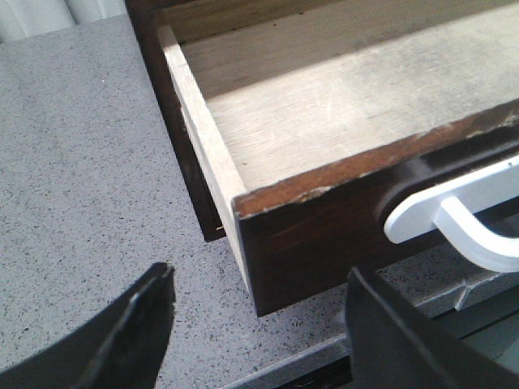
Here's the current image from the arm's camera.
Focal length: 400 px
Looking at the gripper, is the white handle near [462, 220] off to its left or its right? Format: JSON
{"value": "right"}

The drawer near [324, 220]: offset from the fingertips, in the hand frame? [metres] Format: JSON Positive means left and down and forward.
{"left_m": -0.023, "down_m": -0.011, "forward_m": 0.024}

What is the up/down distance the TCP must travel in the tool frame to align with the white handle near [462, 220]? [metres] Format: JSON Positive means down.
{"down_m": -0.007}

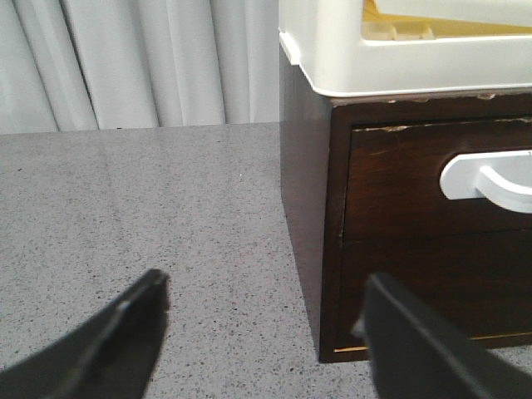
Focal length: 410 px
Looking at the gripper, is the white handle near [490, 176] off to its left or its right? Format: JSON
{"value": "right"}

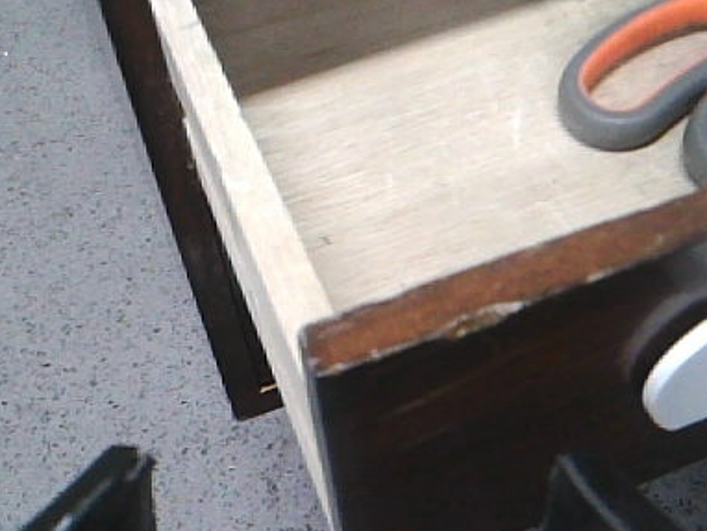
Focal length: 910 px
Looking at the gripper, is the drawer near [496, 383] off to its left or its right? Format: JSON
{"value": "right"}

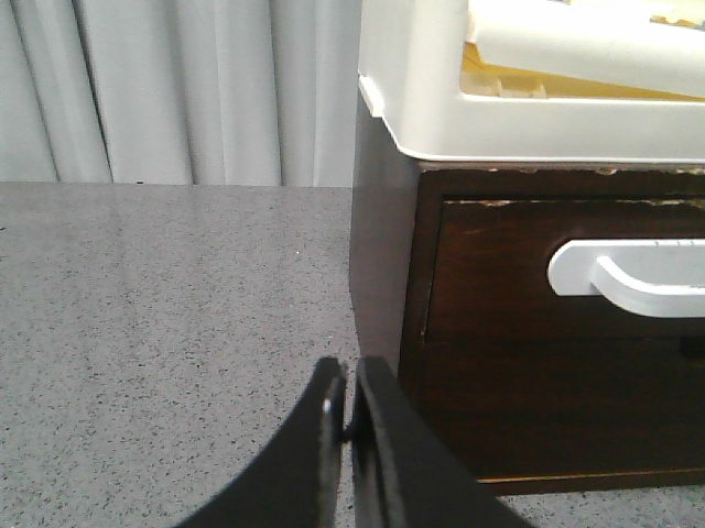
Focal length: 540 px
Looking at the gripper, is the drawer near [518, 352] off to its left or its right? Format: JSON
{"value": "right"}

